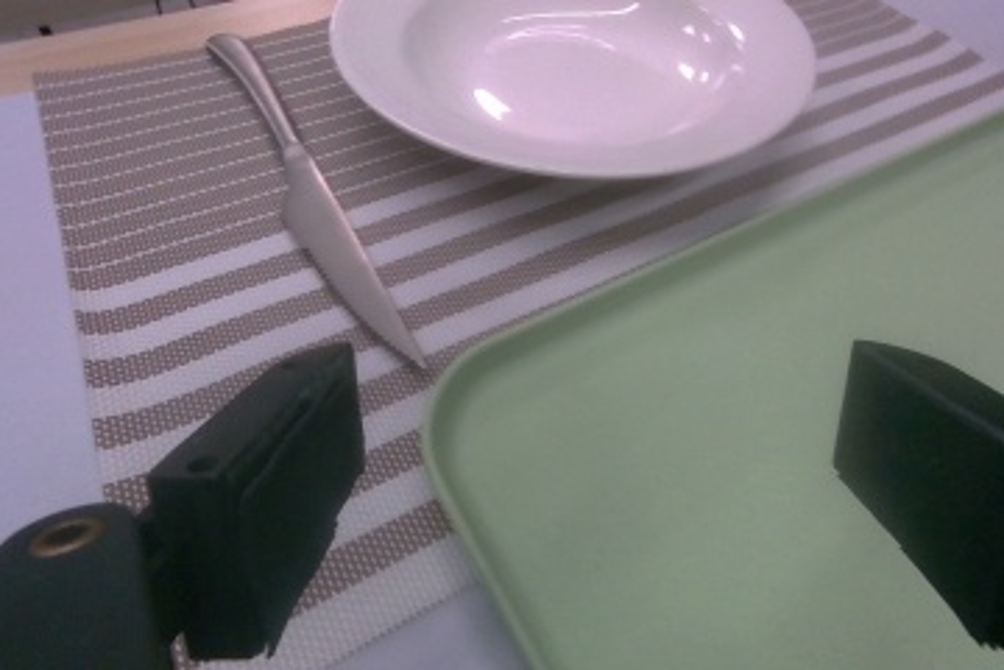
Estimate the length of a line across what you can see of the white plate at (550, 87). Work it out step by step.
Actual size ≈ 18.0 cm
Opposite edges: (355, 89), (810, 89)
Apparent size = 810 - 355 = 455 px
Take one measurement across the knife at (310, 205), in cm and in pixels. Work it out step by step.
Actual size ≈ 1.9 cm
Opposite edges: (286, 219), (330, 195)
Apparent size = sqrt((330 - 286)^2 + (219 - 195)^2) = 50 px
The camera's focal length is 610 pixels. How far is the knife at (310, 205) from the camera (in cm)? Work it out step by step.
Depth = focal length * actual size / apparent size = 610 * 1.9 / 50 = 23.2 cm
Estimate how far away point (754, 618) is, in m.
0.151
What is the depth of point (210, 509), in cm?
6.2
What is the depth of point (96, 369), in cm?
18.4
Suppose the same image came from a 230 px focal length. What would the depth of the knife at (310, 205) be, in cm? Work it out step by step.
Depth = focal length * actual size / apparent size = 230 * 1.9 / 50 = 8.7 cm
